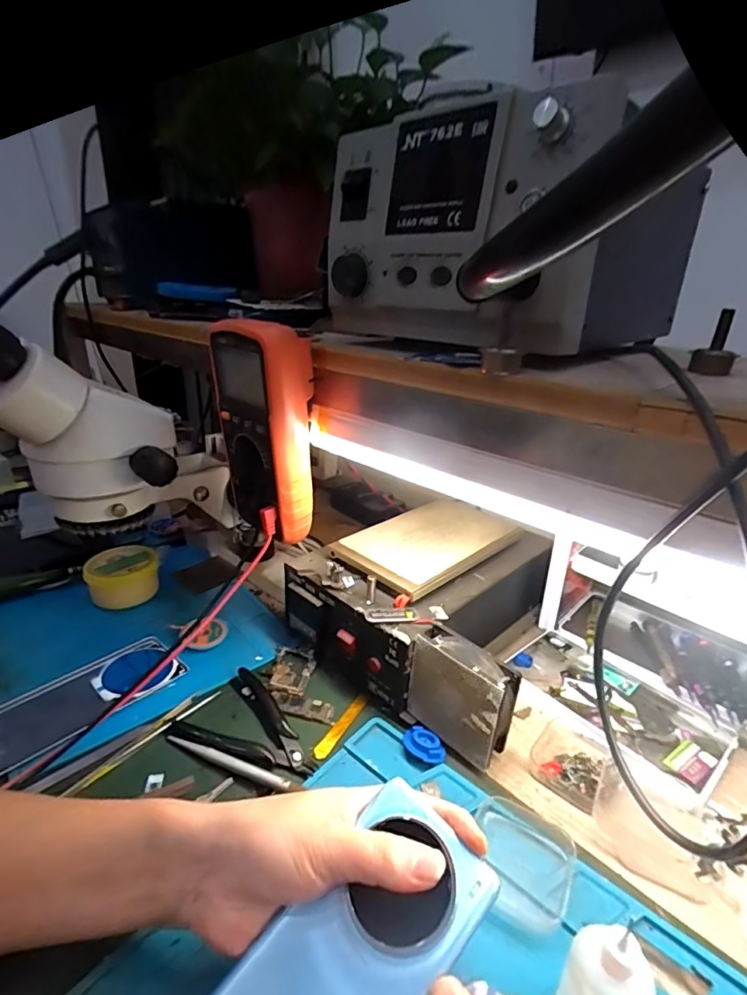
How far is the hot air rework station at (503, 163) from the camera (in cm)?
37.1
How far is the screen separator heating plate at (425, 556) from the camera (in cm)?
52.2
